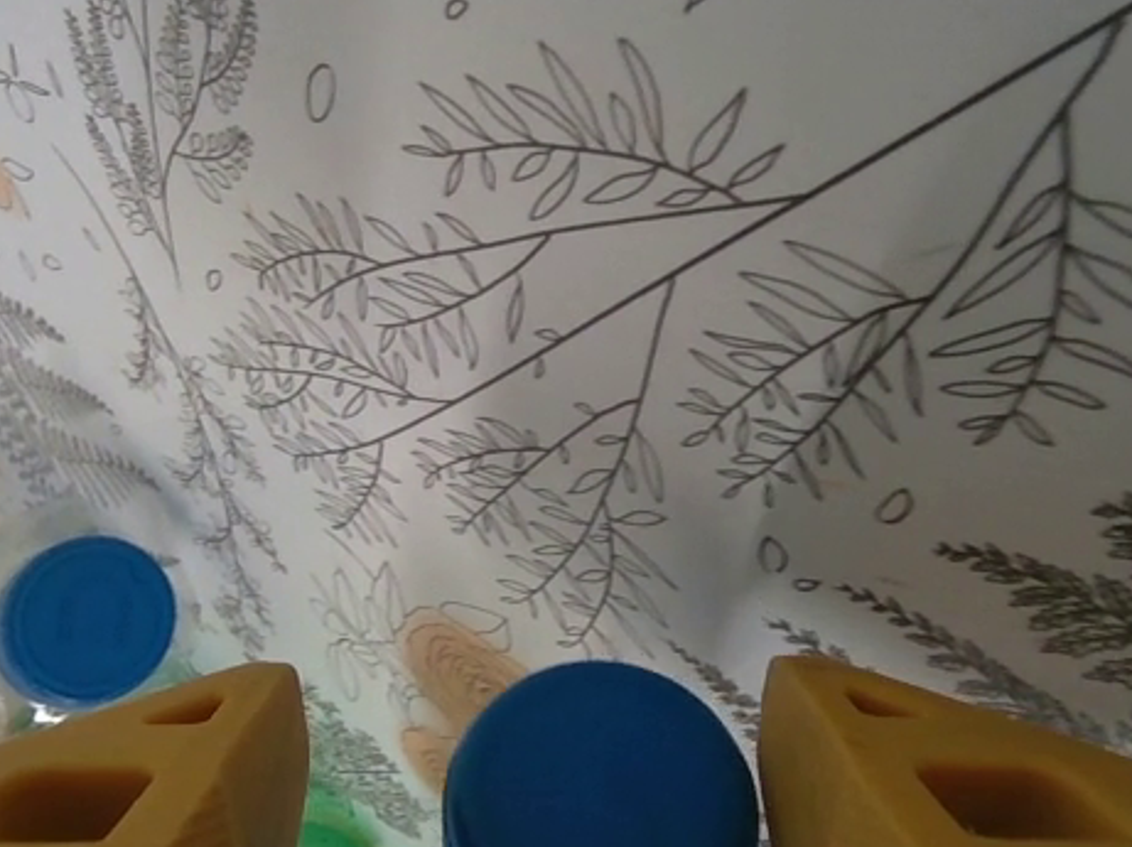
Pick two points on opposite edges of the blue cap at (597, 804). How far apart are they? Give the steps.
True size ≈ 2.9 cm
Edge pixels: (443, 804), (757, 804)
Size in pixels = 757 − 443 = 314 px
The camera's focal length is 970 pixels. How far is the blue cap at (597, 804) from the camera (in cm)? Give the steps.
Depth = focal length × true size / size in pixels = 970 × 2.9 / 314 = 9.0 cm
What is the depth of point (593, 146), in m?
0.085
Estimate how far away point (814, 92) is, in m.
0.070
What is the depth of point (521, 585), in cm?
13.5
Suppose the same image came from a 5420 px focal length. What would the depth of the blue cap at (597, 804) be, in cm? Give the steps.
Depth = focal length × true size / size in pixels = 5420 × 2.9 / 314 = 50.1 cm
